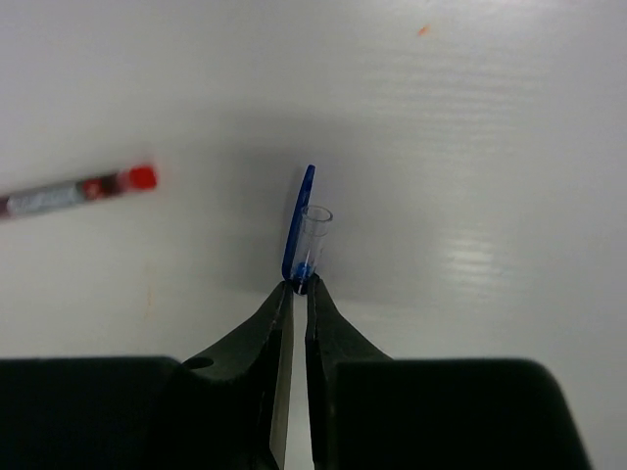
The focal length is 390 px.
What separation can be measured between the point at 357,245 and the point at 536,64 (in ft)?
0.27

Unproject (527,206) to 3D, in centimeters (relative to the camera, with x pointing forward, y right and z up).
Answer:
(13.6, 7.5, 1.1)

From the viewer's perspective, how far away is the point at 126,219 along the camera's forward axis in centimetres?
15.6

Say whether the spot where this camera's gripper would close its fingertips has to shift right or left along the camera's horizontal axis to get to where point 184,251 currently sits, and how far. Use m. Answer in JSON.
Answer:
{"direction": "left", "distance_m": 0.048}

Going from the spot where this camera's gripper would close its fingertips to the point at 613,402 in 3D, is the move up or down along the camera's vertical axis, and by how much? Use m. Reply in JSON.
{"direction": "down", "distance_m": 0.052}

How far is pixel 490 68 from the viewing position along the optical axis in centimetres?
12.1

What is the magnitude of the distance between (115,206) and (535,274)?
166mm

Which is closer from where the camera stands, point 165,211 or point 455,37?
point 455,37

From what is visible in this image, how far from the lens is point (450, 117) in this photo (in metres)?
0.13

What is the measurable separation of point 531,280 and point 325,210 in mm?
83

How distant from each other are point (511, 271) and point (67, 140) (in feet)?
0.58

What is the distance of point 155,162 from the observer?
0.14 metres

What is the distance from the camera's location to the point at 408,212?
0.14 m

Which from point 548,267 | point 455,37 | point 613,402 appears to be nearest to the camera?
point 455,37

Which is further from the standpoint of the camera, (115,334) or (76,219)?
(115,334)

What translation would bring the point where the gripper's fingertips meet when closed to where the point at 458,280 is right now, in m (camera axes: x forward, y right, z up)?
(0.001, 0.061, 0.003)

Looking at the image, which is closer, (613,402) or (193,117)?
(193,117)

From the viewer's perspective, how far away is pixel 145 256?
0.16 m

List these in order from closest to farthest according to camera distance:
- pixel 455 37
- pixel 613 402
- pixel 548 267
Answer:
pixel 455 37 → pixel 548 267 → pixel 613 402

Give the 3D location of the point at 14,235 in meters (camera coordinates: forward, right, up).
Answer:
(0.164, -0.130, 0.001)

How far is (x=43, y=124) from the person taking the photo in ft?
0.47

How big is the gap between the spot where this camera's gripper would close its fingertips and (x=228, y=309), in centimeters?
3.9

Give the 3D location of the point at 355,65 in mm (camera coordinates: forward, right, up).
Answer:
(124, 13, 56)

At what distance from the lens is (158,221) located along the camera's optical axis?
6.07 inches

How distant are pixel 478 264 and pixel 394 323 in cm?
4.1

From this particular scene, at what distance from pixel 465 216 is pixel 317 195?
54mm

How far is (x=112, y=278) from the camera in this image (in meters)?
0.17
